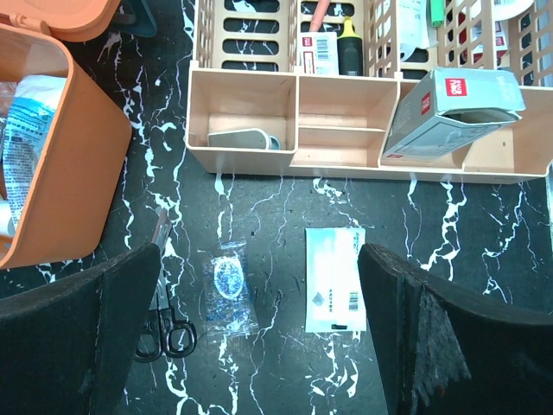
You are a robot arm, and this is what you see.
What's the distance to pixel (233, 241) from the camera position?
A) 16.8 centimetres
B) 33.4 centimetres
B)
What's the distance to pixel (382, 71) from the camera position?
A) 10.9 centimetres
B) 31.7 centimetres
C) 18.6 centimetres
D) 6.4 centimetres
B)
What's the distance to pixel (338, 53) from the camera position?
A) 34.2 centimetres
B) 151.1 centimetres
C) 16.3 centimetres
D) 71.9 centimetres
A)
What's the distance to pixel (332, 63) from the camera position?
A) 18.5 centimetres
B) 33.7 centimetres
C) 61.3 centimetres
B)
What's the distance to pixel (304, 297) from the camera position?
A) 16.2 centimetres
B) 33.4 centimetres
B)
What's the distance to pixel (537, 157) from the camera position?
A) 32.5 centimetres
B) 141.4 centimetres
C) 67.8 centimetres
A)
